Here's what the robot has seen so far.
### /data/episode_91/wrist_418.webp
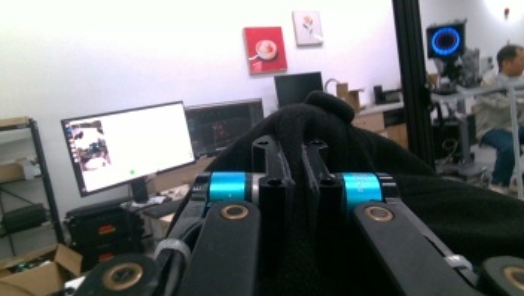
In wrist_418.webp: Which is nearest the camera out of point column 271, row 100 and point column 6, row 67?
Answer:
Point column 6, row 67
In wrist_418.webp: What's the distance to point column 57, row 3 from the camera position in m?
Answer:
Around 2.61 m
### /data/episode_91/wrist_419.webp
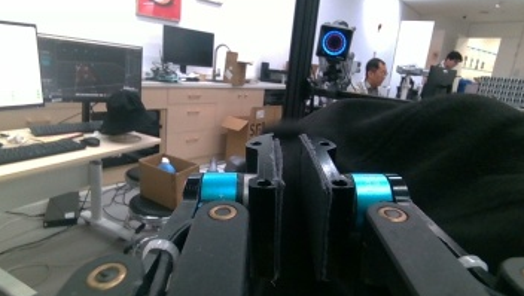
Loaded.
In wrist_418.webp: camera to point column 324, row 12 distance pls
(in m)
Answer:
Around 3.94 m
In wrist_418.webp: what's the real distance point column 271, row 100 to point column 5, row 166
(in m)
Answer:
Around 2.49 m
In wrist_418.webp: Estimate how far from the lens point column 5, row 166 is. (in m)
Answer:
Around 2.37 m
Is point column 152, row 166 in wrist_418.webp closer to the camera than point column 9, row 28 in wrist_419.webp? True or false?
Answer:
False
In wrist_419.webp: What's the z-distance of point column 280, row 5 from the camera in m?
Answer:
Around 4.46 m
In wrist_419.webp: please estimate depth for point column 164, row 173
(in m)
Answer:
Around 1.37 m
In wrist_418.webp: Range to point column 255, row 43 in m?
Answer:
Around 3.52 m
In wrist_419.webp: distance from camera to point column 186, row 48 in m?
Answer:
Around 3.24 m
